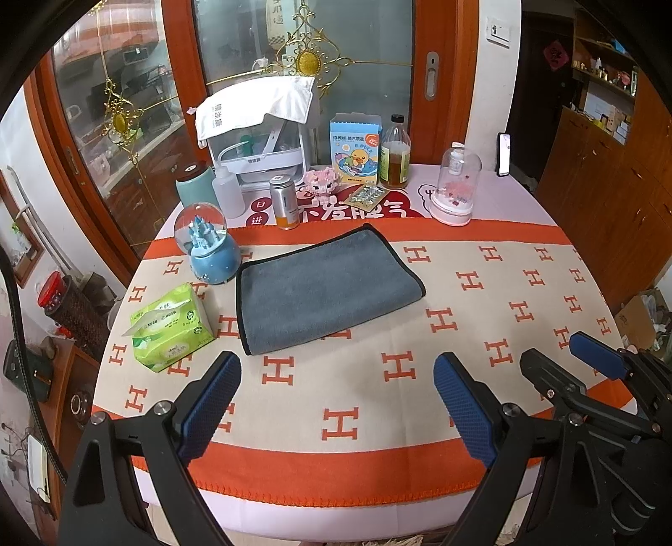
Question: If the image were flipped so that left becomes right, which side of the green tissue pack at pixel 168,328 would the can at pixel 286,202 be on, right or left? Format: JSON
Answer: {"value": "left"}

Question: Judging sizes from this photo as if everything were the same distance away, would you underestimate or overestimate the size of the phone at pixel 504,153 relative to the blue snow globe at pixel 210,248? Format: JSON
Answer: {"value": "underestimate"}

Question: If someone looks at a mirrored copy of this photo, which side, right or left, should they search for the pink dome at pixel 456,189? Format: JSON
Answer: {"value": "left"}

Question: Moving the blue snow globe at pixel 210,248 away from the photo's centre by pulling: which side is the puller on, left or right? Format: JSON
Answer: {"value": "left"}

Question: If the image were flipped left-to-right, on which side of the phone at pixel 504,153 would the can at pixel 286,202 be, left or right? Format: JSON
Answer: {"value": "right"}

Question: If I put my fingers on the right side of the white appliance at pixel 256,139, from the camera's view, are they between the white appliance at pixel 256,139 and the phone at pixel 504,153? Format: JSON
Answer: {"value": "yes"}

